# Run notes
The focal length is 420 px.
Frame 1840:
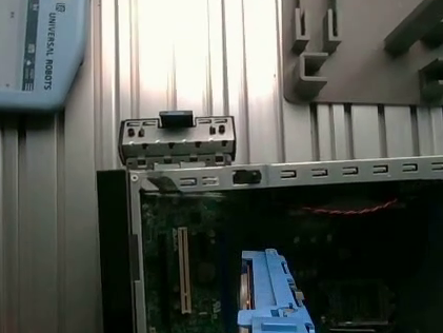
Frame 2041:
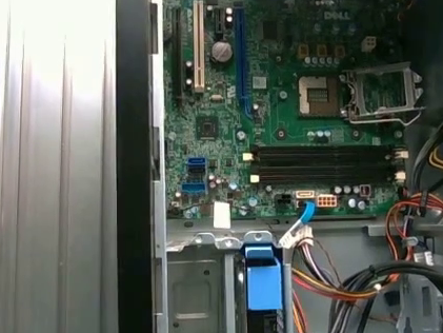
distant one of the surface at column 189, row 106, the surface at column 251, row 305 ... The surface at column 189, row 106.
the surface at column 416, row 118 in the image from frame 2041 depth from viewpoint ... 39 cm.
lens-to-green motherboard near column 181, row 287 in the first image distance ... 41 cm.
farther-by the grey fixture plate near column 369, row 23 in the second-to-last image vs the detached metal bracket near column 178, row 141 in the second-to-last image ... 16 cm.
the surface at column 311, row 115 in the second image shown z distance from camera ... 41 cm.
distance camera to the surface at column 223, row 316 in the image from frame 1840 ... 42 cm.
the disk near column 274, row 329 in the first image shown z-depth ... 12 cm.
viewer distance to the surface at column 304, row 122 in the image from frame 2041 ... 41 cm.
